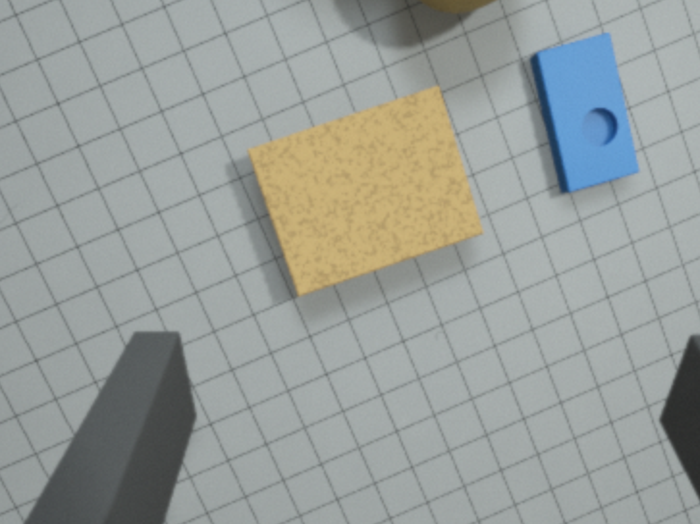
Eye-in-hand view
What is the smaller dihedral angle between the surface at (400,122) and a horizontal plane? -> 0°
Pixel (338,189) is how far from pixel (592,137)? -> 116 mm
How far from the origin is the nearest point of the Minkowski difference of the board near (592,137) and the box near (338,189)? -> 44 mm
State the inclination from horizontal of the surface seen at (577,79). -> 0°
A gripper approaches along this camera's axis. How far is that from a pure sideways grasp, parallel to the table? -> 85°
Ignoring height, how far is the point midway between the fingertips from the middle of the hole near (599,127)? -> 125 mm
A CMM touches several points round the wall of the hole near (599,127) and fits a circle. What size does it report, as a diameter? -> 16 mm
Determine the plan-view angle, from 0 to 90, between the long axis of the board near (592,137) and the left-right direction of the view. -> 74°
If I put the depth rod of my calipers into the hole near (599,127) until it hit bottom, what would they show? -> 5 mm
